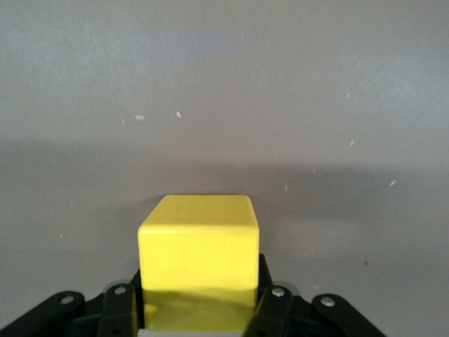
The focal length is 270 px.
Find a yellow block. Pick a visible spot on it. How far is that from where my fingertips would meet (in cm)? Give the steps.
Where the fingertips would meet: at (208, 268), depth: about 16.4 cm
Yellow block: at (198, 240), depth: about 11.3 cm
Forward = object depth - fingertip depth = 11.3 - 16.4 = -5.1 cm
Right of the fingertips: about -0.1 cm
Down from the fingertips: about -3.0 cm
Total distance = sqrt(forward^2 + right^2 + down^2) = sqrt((-5.1)^2 + (-0.1)^2 + (-3.0)^2) = 5.9 cm
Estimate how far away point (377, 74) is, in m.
0.151
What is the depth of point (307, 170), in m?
0.159
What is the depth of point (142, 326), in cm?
12.3
